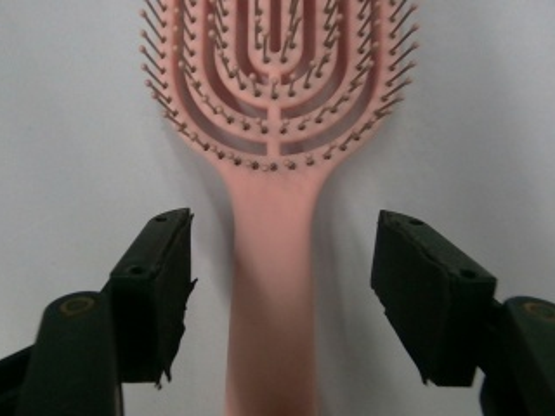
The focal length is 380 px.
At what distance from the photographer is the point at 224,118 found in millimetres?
101

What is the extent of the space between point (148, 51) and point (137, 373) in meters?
0.095

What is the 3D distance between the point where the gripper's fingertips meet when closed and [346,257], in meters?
0.026

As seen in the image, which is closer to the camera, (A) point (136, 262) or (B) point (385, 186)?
(A) point (136, 262)

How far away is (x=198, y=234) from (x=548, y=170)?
0.359 ft

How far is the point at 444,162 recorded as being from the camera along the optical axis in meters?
0.120

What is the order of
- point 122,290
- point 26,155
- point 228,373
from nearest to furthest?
point 122,290, point 228,373, point 26,155

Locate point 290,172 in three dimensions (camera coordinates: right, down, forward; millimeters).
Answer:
(3, -9, 100)

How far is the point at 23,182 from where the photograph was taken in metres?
0.119

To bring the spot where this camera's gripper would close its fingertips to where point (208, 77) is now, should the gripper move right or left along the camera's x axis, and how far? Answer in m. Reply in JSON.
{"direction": "left", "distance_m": 0.018}

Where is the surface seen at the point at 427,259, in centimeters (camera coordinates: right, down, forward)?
(2.8, 1.0, 7.4)

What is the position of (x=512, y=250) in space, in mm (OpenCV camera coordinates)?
(72, 13, 122)

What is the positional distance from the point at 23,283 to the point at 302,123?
0.106m

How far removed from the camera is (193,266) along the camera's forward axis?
0.398ft

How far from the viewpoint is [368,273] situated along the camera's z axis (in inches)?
4.80

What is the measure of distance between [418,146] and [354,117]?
2.8 centimetres

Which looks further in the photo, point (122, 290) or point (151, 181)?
point (151, 181)

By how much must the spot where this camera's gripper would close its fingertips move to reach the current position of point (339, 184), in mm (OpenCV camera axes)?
(20, -14, 8)

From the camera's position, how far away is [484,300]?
6.7 cm

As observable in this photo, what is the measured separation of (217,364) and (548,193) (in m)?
0.116

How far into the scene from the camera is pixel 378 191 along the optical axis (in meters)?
0.121

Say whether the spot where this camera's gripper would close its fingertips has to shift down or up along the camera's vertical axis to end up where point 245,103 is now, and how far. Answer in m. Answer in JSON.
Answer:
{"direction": "up", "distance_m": 0.035}

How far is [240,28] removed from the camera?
104mm

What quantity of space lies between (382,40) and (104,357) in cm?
10.2

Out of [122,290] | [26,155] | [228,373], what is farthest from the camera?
[26,155]

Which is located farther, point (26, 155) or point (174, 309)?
point (26, 155)

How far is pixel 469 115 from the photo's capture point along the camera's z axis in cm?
12.0
